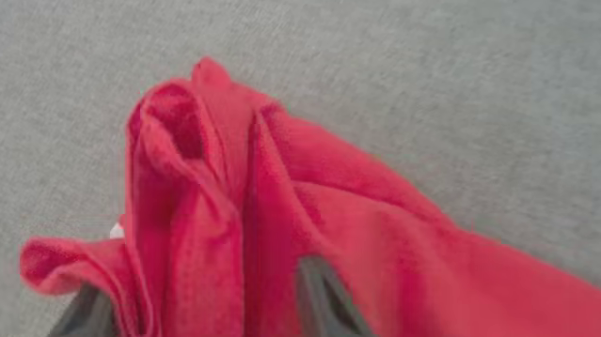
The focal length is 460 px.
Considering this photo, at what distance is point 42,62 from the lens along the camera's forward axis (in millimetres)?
201

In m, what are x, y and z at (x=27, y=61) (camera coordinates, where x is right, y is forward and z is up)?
(-0.129, 0.202, 0.052)

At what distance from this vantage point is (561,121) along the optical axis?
0.609 feet

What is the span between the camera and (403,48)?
19.7 cm

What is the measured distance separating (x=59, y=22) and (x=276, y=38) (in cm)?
10.7

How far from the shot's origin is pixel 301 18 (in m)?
0.20

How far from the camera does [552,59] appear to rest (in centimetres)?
19.6

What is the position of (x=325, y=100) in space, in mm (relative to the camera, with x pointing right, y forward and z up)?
(9, 189, 26)

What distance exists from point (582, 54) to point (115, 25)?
0.19 meters

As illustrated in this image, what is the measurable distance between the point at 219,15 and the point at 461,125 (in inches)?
4.29

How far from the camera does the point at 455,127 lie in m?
0.18

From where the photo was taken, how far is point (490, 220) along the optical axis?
171mm

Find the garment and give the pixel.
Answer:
[200, 164]

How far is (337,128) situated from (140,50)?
9.4 cm

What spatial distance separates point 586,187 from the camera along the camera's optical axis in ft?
0.58
